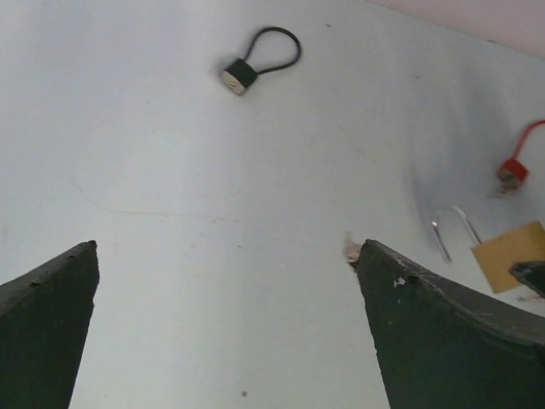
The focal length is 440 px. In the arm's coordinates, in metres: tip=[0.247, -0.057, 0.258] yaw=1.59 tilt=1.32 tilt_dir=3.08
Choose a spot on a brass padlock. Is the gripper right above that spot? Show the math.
Brass padlock: pixel (520, 246)
Where the gripper would land: (139, 345)
Error right in the picture ≈ 0.344 m
Error up in the picture ≈ 0.088 m
Picture right, in the arm's axes = (cos(yaw), sin(yaw)) = (cos(1.59), sin(1.59)) = (-0.019, 1.000)
Picture up, in the arm's axes = (-sin(yaw), cos(yaw)) = (-1.000, -0.019)
Move = error right · picture right + error up · picture up = 0.344 · (-0.019, 1.000) + 0.088 · (-1.000, -0.019) = (-0.095, 0.342) m
Target = tip + move = (0.247, -0.057) + (-0.095, 0.342) = (0.152, 0.285) m
Length of the move = √((-0.095)² + 0.342²) = 0.355 m
Lined up (within 0.02 m)? 0.355 ≥ 0.02, so no
